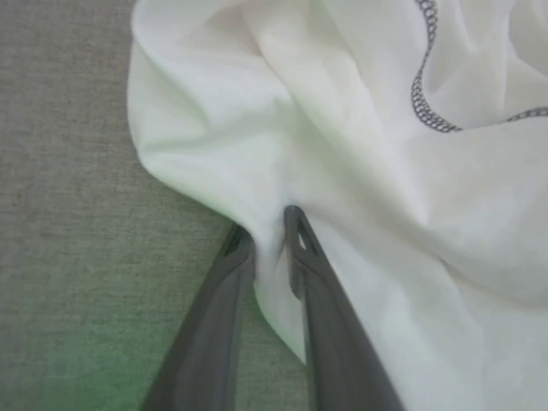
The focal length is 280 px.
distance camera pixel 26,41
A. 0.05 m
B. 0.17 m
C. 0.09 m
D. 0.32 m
C.
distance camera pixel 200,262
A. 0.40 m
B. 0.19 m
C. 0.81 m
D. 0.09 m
D.
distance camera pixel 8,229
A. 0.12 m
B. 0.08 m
B.
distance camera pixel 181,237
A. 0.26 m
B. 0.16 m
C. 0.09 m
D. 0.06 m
C.
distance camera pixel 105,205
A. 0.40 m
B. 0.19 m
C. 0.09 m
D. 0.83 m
C.
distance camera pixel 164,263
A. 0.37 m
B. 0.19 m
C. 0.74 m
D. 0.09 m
D.
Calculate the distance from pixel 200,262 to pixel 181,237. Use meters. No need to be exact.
0.01 m
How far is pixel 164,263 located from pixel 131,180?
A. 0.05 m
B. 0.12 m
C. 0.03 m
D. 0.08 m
C.
